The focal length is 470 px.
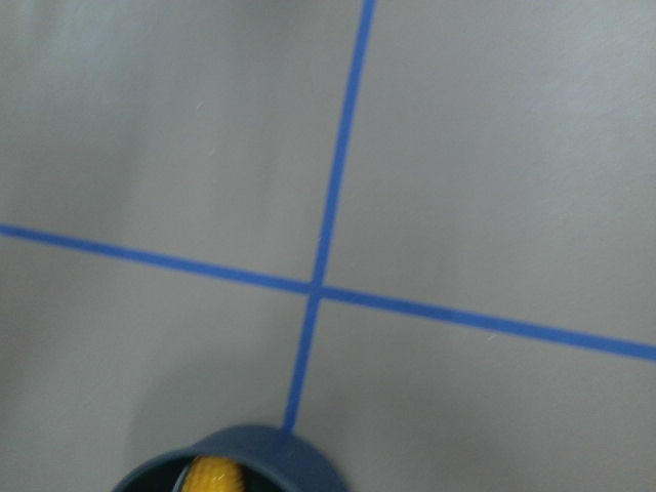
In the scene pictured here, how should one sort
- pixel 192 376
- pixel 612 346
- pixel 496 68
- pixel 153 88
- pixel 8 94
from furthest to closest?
pixel 8 94 > pixel 153 88 > pixel 192 376 > pixel 496 68 > pixel 612 346

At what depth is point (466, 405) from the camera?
1.101 feet

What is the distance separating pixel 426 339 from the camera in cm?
34.6

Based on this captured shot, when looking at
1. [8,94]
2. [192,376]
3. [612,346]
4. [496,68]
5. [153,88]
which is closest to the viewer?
[612,346]

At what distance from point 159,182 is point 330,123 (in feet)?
0.515

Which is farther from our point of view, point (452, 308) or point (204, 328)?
point (204, 328)

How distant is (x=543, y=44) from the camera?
34.9 centimetres

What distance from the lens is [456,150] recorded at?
0.356 m

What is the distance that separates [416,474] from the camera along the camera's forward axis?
33.8 centimetres

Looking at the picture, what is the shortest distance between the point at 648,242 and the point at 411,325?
0.170 metres

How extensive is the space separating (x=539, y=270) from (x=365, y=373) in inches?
5.75

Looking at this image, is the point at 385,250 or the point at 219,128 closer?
the point at 385,250

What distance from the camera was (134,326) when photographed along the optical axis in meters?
0.400

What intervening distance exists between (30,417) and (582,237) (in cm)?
47.3

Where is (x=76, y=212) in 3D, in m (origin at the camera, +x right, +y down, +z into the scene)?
(-0.226, -0.028, 0.424)

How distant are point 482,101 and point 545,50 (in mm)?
58

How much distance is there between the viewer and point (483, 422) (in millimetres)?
332

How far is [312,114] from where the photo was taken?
38.5cm

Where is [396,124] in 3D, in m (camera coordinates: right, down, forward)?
(0.053, -0.093, 0.369)

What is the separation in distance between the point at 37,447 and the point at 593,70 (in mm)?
540

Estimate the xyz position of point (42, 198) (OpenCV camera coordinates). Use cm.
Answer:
(-26.3, -4.2, 43.4)

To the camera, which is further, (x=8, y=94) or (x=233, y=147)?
(x=8, y=94)

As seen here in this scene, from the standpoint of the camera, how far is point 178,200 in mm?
403
